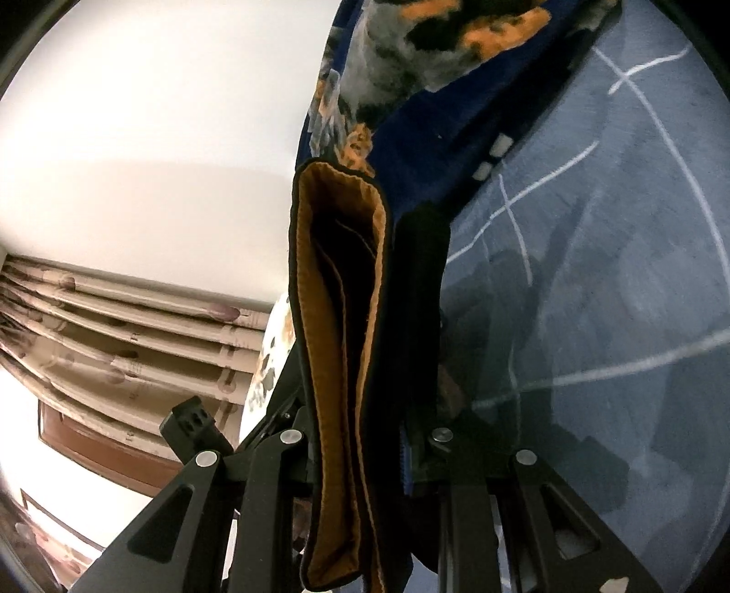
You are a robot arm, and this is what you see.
Please tell me the depth of pixel (157, 290) as seen from the camera. (in mm)
Answer:
Roughly 981 mm.
distance from camera to pixel (532, 119) in mm?
Answer:
Roughly 128 mm.
Tell me if pixel (426, 179) is beyond 260 mm from the camera.
Answer:
No.
From the camera's point of view, is pixel (222, 384) more than 670 mm away?
Answer:
Yes.
How far apart, point to point, are pixel (221, 287) and pixel (238, 146) in mm?
Answer:
Roughly 701 mm.
